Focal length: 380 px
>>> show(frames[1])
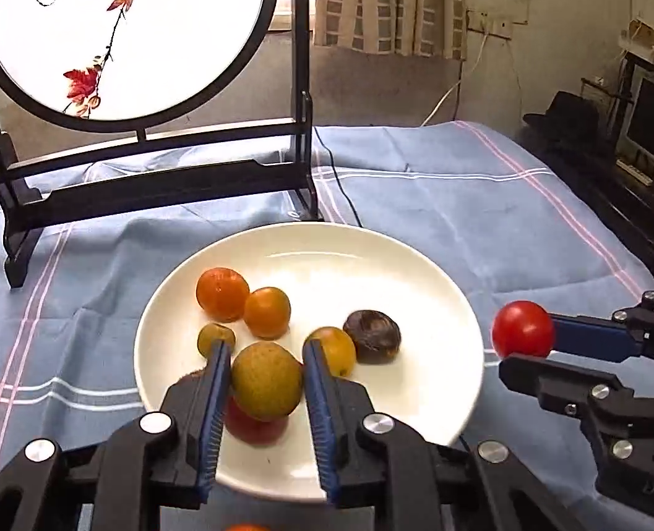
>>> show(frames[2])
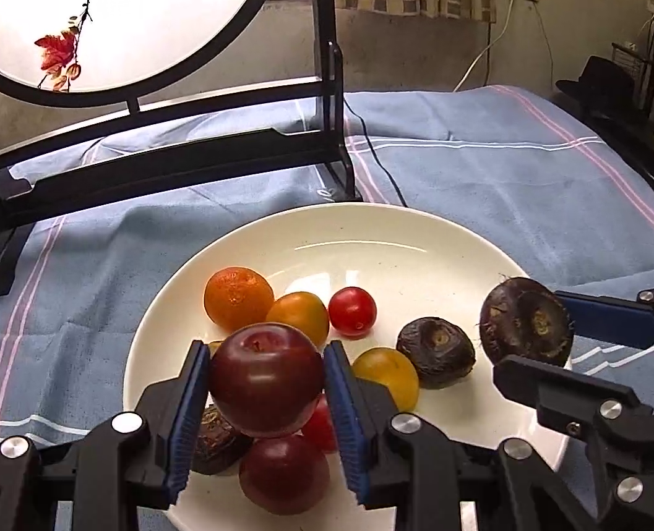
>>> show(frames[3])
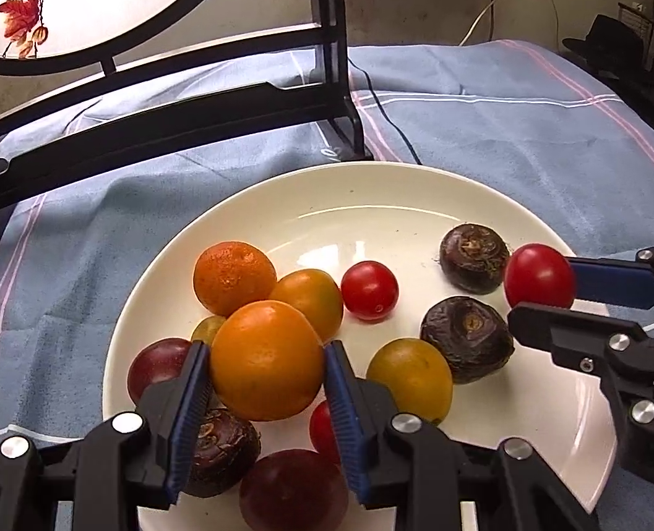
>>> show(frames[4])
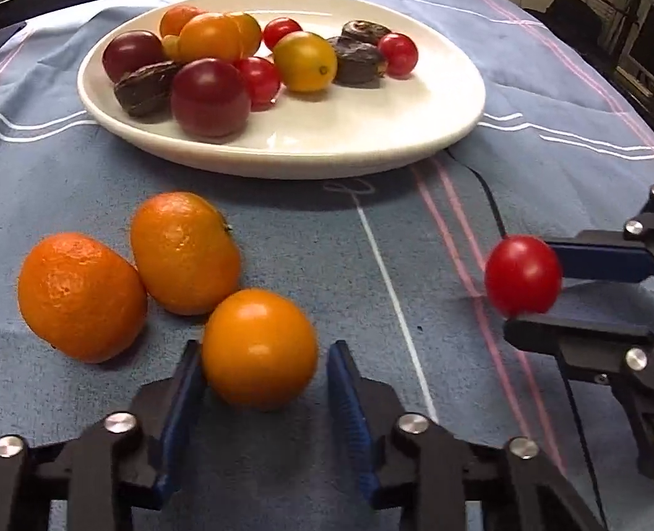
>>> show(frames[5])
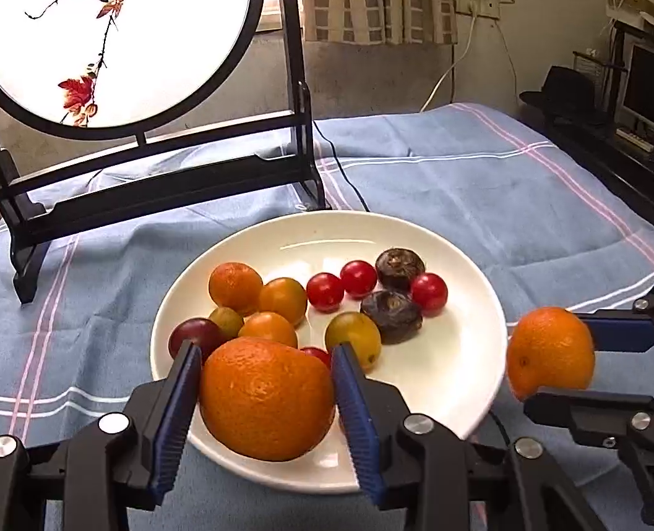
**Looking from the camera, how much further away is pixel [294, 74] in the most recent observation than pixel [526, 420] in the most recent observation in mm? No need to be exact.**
126 millimeters

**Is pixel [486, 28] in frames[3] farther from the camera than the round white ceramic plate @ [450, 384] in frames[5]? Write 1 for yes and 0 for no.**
1

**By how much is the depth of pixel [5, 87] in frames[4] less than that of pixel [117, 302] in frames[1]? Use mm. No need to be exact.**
107 millimeters

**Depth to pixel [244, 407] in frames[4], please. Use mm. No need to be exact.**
102 millimeters

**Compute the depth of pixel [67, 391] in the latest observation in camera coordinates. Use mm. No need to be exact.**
226 millimeters

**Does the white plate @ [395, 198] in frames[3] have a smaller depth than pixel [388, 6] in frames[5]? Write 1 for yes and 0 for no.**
1

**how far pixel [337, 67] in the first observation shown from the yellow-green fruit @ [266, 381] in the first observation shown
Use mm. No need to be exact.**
1065 millimeters

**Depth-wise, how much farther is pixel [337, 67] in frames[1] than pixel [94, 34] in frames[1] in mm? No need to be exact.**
742 millimeters

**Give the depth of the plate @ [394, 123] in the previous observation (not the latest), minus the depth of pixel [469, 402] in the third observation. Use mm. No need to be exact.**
42 millimeters

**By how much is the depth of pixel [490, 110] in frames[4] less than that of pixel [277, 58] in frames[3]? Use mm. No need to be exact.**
176 millimeters

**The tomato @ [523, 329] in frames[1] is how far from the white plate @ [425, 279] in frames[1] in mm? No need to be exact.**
182 millimeters

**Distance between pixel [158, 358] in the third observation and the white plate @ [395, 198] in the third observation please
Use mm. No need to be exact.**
172 millimeters

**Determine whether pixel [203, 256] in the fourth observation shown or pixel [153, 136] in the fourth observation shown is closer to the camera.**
pixel [203, 256] in the fourth observation shown

